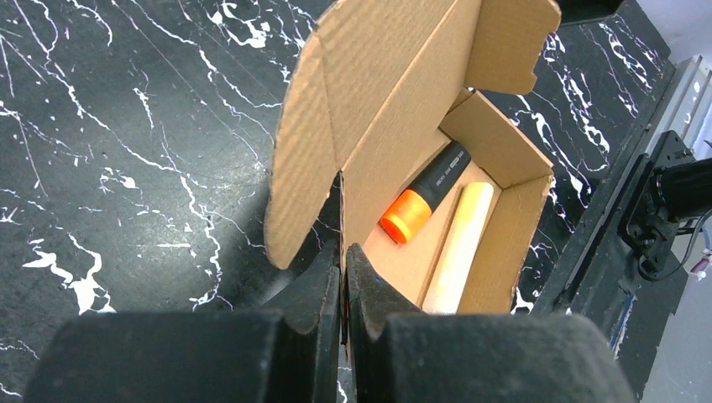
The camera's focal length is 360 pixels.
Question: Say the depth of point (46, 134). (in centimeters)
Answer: 19.8 centimeters

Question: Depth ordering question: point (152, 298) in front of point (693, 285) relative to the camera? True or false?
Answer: true

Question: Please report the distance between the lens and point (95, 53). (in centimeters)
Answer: 21.7 centimeters

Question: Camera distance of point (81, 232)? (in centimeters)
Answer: 19.6 centimeters

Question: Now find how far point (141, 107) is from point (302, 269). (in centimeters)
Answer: 14.3 centimeters

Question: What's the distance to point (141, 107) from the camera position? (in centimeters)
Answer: 22.1 centimeters

